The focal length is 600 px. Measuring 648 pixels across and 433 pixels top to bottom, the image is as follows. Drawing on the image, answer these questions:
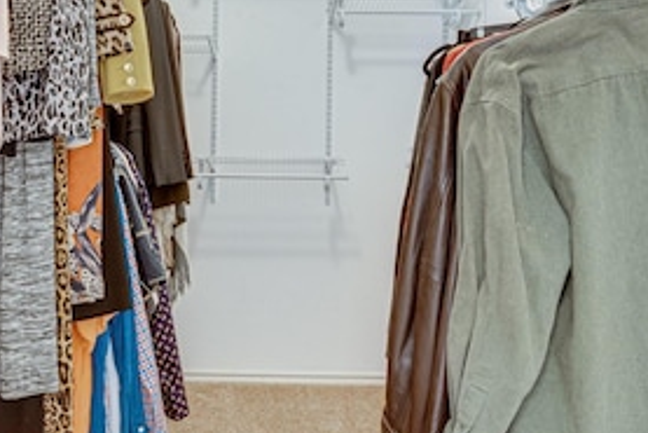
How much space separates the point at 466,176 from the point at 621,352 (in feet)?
1.02

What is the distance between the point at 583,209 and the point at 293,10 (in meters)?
2.15

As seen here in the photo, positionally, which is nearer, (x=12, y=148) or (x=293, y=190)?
(x=12, y=148)

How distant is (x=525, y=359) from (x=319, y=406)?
1949 mm

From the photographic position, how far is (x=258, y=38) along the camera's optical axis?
2.73 m

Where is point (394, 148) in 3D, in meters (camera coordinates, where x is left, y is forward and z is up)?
(-0.31, 2.87, 0.34)

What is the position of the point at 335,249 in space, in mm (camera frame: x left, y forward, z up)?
(-36, 2887, -134)

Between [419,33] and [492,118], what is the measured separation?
2.08m

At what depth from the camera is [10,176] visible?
3.20 ft

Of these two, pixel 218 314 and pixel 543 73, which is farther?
pixel 218 314

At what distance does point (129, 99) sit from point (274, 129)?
5.76ft

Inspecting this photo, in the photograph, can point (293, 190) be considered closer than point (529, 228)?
No

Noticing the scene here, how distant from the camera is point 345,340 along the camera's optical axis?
292cm

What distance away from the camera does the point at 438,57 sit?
1.59 meters

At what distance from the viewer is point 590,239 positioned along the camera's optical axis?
87 cm

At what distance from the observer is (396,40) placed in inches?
110

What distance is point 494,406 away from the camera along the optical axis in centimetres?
87

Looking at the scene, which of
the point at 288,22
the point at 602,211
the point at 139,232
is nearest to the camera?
the point at 602,211

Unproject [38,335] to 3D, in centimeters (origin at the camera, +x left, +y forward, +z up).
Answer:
(48, 99, -19)

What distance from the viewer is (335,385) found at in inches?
114

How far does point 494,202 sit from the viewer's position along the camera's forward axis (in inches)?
33.5

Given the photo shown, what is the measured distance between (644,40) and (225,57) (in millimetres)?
2118

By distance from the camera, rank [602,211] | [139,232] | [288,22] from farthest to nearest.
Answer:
[288,22]
[139,232]
[602,211]
